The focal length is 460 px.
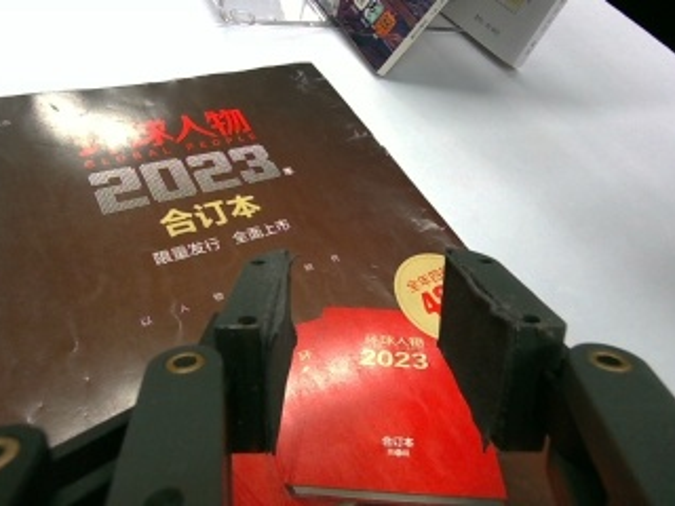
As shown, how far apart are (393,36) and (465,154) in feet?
0.30

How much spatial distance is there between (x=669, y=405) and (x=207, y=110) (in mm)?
219

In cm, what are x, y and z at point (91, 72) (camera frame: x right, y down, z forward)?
(-12.2, -8.9, 22.4)

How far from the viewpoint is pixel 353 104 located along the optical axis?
26.8 centimetres

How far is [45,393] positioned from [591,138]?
34.9 cm

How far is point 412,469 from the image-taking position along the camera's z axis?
147mm

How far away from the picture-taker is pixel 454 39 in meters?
0.36

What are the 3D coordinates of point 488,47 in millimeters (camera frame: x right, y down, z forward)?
(117, -160, 356)

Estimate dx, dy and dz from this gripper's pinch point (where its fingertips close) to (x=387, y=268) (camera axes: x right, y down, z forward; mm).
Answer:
(13, -1, 83)

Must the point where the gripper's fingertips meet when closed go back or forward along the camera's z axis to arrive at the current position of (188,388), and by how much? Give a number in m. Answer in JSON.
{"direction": "back", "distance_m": 0.050}

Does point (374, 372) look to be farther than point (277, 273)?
Yes

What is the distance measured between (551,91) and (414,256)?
232 millimetres

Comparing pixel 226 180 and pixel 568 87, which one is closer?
pixel 226 180

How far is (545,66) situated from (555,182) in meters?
0.15

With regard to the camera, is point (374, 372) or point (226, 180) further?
point (226, 180)

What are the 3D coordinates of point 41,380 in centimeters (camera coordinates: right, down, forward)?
(-8.8, 3.8, 13.4)

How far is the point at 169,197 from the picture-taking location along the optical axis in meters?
0.19

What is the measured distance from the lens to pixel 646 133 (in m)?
0.35

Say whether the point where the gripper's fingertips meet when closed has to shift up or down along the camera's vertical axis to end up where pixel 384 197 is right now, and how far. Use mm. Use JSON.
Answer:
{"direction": "up", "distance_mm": 35}

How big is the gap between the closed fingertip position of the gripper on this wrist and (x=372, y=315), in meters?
0.07

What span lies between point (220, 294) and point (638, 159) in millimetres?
310

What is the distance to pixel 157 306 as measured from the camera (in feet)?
0.52

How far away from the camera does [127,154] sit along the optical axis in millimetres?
195

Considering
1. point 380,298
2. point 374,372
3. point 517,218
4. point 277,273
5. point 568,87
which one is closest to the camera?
point 277,273

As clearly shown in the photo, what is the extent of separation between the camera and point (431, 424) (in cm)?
15.9

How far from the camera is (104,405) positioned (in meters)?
0.13

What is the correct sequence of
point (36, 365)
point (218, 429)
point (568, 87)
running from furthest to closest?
point (568, 87) → point (36, 365) → point (218, 429)
